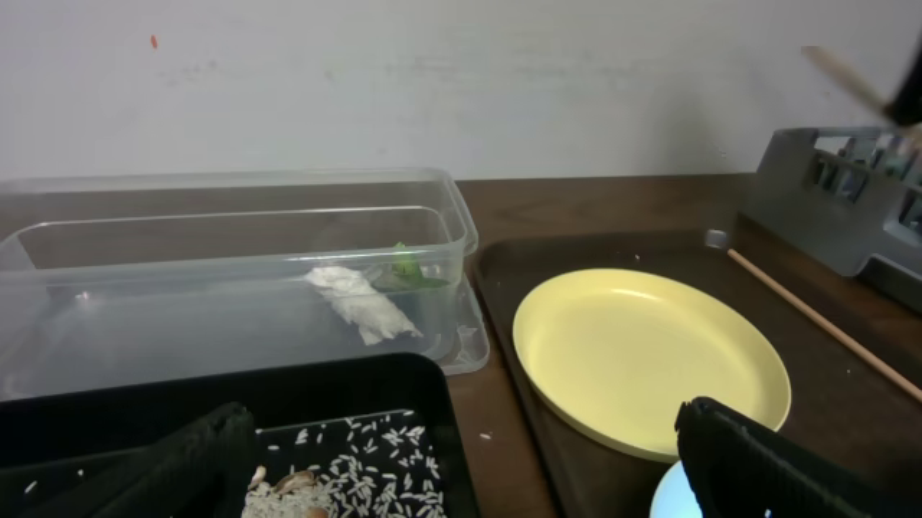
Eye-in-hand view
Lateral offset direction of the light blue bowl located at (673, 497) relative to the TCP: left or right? right
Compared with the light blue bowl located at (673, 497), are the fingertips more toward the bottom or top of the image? top
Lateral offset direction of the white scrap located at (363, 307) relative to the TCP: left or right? left
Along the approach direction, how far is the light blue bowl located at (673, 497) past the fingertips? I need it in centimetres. ~7.0 cm
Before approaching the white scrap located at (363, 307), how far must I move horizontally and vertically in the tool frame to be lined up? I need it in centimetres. 6.3 cm left, 8.4 cm down
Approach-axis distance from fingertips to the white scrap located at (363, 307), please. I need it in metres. ~0.179 m
